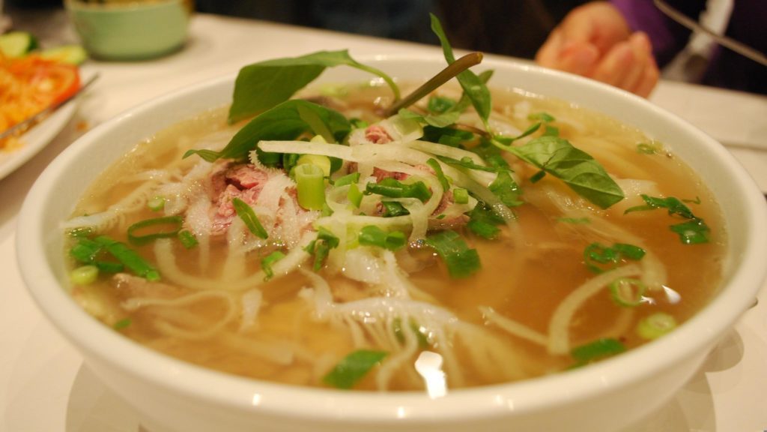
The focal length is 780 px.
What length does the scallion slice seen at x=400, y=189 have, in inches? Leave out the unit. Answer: 0.7
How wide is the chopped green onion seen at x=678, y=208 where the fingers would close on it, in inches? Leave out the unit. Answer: 0.4
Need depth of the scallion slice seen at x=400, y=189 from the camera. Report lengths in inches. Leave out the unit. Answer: 8.1
